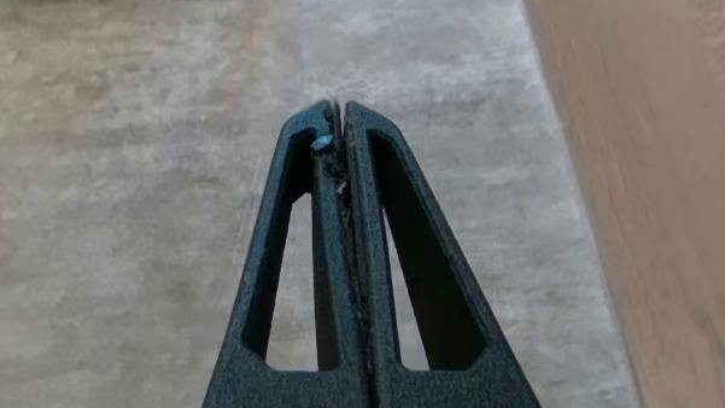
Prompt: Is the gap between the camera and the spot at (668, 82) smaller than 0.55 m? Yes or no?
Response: No

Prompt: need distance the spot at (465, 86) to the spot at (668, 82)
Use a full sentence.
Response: The distance from the spot at (465, 86) to the spot at (668, 82) is 0.31 m.

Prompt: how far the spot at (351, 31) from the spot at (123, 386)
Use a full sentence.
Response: The direct distance between the spot at (351, 31) and the spot at (123, 386) works out to 0.68 m.

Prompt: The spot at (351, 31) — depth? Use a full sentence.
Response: The spot at (351, 31) sits 1.28 m from the camera.

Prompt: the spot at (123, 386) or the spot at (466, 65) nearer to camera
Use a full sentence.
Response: In the comparison between the spot at (123, 386) and the spot at (466, 65), the closer to the camera is the spot at (123, 386).

